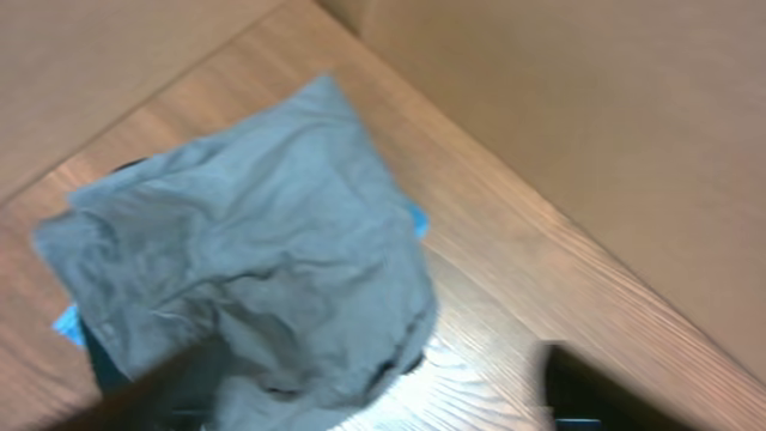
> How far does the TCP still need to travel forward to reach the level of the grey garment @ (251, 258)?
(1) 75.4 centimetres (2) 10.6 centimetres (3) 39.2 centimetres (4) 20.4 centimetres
(4)
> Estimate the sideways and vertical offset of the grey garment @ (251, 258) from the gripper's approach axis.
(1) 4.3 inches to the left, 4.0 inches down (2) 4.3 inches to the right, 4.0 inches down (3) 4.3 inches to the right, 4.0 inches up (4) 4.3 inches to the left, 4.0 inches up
(1)
